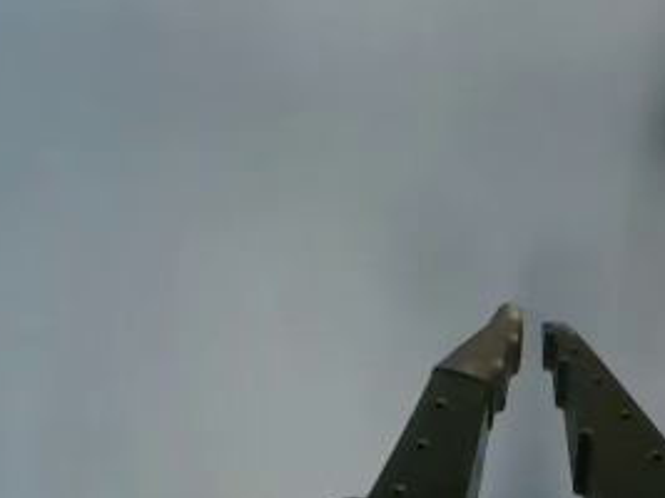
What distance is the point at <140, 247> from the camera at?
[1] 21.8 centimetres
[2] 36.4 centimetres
[1] 21.8 centimetres
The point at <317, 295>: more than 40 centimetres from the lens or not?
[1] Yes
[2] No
[2] No
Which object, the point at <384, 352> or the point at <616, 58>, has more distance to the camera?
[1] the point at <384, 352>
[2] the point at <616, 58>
[1] the point at <384, 352>
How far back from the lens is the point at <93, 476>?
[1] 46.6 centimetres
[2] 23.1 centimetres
[2] 23.1 centimetres
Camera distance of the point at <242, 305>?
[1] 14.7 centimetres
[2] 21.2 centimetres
[2] 21.2 centimetres
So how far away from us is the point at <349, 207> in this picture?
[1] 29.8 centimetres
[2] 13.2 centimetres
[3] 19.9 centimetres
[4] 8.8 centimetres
[3] 19.9 centimetres
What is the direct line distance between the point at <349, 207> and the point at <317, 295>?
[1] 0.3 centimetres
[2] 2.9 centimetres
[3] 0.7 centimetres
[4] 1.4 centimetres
[2] 2.9 centimetres
